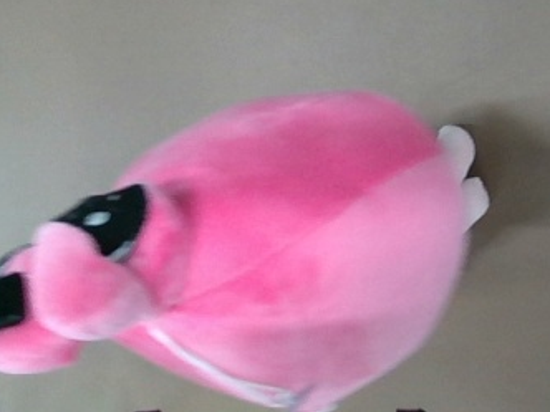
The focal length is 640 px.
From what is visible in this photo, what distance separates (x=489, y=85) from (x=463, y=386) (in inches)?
12.87

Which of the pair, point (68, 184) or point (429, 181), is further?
point (68, 184)

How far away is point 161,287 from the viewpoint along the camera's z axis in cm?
29.3

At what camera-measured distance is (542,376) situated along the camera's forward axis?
623 mm

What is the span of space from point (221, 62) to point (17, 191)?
646 millimetres

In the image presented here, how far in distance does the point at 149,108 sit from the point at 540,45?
0.566 m

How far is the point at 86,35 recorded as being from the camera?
3.272ft

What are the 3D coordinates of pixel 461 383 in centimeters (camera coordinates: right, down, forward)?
(20.4, 19.5, 69.0)

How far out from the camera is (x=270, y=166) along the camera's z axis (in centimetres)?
31.4

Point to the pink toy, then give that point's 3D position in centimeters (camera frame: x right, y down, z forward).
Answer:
[285,249], at (0.5, 2.0, 30.0)

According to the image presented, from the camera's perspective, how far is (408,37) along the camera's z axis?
0.635 m

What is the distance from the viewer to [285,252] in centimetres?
30.0

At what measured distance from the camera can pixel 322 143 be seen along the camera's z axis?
32.6 cm

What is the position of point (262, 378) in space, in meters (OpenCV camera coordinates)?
(-0.006, 0.084, 0.312)

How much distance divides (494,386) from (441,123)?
0.930ft

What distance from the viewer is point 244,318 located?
11.84 inches

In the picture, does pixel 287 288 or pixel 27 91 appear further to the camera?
pixel 27 91

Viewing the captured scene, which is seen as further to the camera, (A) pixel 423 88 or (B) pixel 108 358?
(B) pixel 108 358
